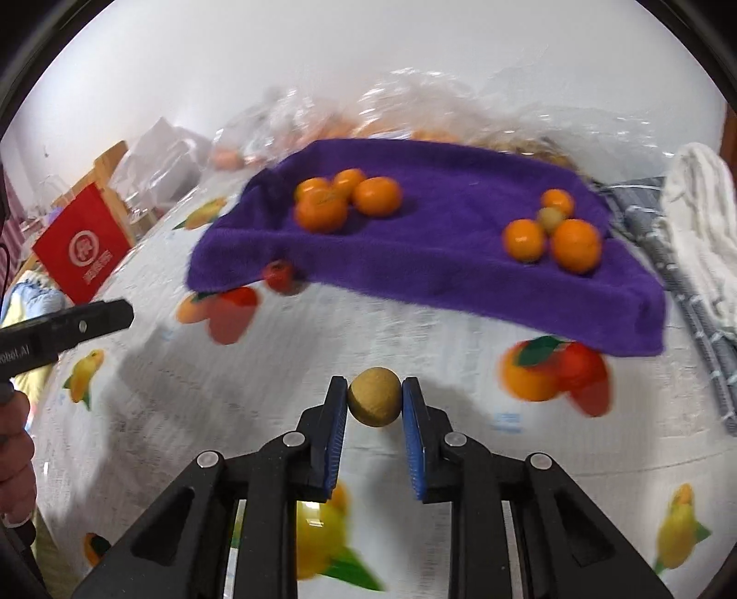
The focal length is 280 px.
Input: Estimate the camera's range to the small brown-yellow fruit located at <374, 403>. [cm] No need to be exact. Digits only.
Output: 11
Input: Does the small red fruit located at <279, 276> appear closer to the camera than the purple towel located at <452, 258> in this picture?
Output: no
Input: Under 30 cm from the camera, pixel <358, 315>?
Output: yes
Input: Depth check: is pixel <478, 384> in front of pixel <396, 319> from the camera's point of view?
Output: yes
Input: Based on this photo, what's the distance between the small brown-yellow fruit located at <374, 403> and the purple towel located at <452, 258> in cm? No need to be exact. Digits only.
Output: 9
